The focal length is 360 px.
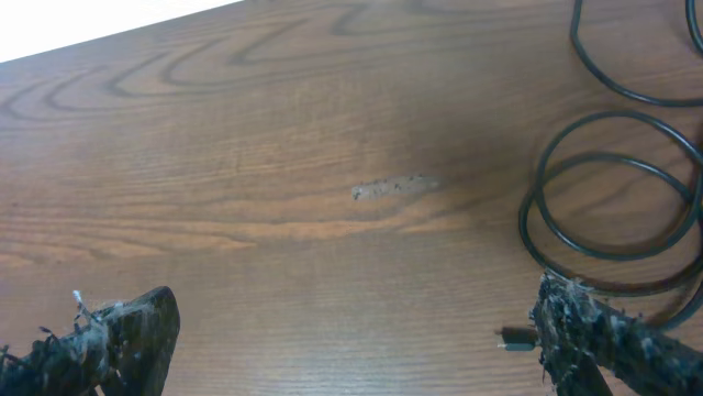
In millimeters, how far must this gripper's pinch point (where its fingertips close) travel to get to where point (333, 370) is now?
232

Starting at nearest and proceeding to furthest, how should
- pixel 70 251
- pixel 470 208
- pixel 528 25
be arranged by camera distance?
pixel 470 208 < pixel 528 25 < pixel 70 251

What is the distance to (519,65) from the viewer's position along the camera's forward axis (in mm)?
357

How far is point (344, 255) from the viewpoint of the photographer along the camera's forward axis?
1.086 feet

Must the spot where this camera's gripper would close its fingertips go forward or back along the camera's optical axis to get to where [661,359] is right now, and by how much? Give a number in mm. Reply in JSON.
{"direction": "back", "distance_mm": 36}

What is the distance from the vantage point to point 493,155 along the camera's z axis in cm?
33.0

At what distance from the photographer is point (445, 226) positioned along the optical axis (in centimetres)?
31.8

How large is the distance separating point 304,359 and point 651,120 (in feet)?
1.194

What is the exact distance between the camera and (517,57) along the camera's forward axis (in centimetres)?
36.1

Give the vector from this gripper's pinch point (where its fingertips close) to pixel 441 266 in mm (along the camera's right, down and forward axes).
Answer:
(80, 26, 212)

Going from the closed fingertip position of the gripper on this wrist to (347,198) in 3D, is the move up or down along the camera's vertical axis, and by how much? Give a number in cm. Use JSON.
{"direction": "up", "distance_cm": 3.3}

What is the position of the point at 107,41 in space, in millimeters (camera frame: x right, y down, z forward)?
(-370, -238, 541)

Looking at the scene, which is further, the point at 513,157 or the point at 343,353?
the point at 513,157

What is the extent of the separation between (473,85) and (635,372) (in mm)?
341

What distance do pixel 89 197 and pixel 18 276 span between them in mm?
120

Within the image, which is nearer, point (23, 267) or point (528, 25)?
point (528, 25)

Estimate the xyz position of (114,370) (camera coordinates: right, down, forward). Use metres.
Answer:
(-0.047, 0.035, 0.071)

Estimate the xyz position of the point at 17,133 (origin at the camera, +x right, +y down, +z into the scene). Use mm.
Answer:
(-484, -92, 516)

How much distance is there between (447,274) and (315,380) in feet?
0.467

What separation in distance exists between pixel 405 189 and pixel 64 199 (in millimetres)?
427

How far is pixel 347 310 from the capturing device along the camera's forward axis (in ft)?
1.026

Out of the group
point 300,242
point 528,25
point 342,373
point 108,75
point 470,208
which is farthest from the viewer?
point 108,75

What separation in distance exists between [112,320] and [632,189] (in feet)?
1.177

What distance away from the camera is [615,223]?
285mm

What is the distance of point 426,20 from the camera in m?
0.406

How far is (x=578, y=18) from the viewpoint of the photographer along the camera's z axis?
1.176ft

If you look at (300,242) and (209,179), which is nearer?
(300,242)
